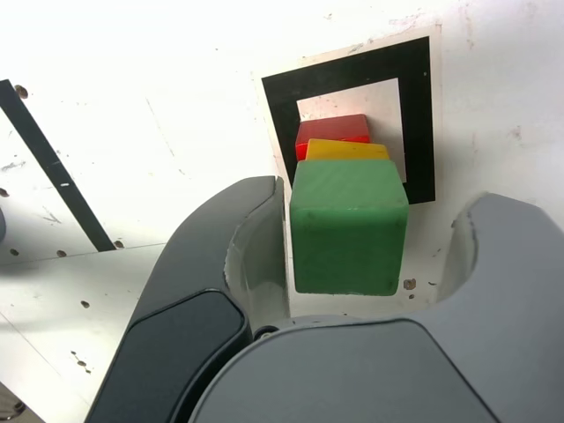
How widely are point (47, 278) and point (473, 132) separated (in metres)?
0.39

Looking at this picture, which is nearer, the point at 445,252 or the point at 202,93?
the point at 202,93

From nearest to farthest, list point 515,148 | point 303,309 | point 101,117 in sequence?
point 515,148, point 101,117, point 303,309

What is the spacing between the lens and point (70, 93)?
23.3 cm

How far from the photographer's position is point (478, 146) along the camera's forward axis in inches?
8.49

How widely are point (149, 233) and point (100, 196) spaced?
0.05m

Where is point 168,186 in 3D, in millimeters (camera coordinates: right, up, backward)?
(-84, 20, -262)

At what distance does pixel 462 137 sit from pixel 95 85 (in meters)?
0.24

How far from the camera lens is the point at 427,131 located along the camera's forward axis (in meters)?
0.21

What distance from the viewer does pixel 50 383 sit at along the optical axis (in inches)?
18.04

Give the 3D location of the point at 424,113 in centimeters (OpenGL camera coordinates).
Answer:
(8.9, 6.1, -21.0)

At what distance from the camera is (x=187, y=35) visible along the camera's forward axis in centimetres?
20.4

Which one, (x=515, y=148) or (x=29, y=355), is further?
(x=29, y=355)

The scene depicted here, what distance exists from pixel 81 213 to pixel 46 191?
0.03 m

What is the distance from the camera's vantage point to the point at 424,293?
287 mm

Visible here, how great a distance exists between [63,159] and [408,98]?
251mm

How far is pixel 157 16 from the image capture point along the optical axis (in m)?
0.20

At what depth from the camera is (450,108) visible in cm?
20.6

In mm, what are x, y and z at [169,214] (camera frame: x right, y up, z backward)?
(-88, -2, -277)

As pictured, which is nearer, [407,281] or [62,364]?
[407,281]

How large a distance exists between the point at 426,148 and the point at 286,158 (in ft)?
0.30

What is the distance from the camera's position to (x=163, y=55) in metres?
0.21

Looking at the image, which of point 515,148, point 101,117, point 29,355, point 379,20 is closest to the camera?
point 379,20
